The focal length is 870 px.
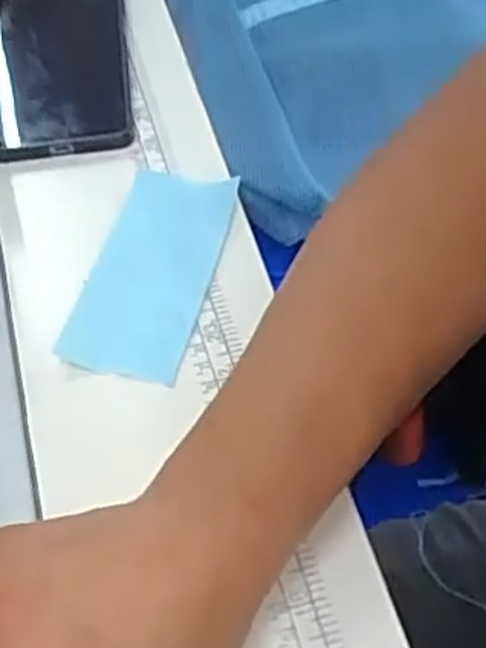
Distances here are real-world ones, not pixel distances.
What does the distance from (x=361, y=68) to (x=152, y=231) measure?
0.41 metres

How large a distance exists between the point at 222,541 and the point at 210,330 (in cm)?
12.9

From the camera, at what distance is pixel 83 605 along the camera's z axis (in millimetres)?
260

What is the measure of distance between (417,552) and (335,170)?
404mm

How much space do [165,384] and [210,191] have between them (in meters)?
0.11

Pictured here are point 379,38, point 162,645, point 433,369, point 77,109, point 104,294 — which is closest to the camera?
point 162,645

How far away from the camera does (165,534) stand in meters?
0.28

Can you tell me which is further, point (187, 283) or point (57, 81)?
point (57, 81)

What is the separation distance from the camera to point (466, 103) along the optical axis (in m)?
0.36

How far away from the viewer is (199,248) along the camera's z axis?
16.69 inches

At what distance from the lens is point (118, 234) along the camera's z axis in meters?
0.43

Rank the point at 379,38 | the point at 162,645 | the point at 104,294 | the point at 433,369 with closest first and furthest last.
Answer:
the point at 162,645
the point at 433,369
the point at 104,294
the point at 379,38

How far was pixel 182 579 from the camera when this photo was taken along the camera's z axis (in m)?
0.27

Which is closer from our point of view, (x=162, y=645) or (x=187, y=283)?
(x=162, y=645)

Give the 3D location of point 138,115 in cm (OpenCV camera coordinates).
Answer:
(-5.8, -11.6, 48.4)

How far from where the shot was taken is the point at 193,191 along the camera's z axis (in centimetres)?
44.0

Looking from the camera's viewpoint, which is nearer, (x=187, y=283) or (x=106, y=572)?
(x=106, y=572)

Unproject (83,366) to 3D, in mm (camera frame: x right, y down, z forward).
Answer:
(-71, 19, 383)

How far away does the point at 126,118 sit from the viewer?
0.46 metres

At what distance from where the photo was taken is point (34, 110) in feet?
1.54

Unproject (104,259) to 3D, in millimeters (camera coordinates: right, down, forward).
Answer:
(-67, -31, 421)

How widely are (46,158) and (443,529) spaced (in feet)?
0.98

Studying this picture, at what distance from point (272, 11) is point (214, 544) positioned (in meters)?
0.56
